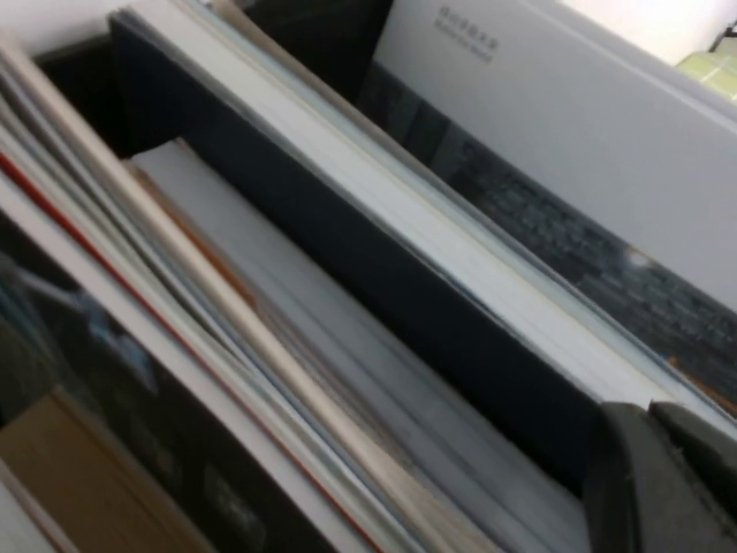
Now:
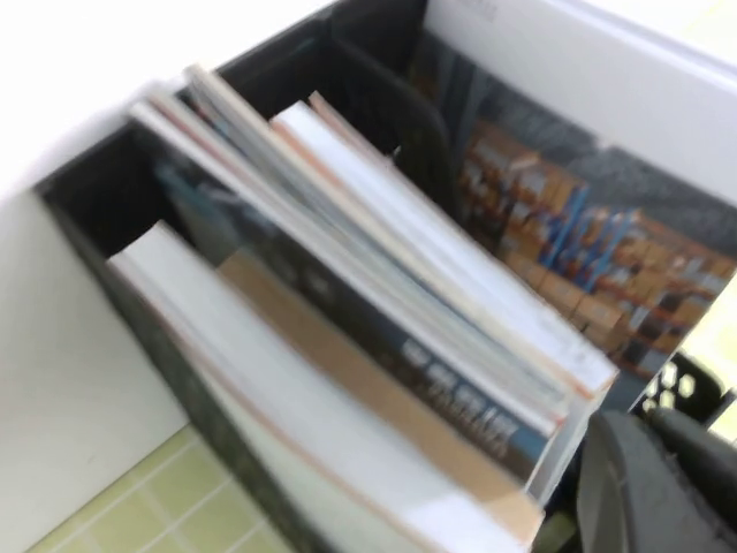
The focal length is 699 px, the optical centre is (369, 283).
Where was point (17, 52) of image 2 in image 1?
out of view
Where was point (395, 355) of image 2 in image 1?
out of view
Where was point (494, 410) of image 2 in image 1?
out of view
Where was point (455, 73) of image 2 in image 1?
[416, 131]
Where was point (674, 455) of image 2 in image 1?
on the gripper
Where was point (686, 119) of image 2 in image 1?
out of view
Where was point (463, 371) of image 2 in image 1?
out of view
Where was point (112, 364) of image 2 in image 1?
out of view
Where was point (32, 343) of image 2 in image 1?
out of view
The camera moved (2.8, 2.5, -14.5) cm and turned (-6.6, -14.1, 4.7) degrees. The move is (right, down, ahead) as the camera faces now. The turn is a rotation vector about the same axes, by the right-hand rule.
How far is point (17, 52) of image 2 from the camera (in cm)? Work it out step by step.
Same point in image 1: out of view, so can't triangulate
Estimated depth ≈ 23.8 cm
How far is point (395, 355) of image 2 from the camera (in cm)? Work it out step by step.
Same point in image 1: out of view, so can't triangulate
Estimated depth ≈ 25.2 cm
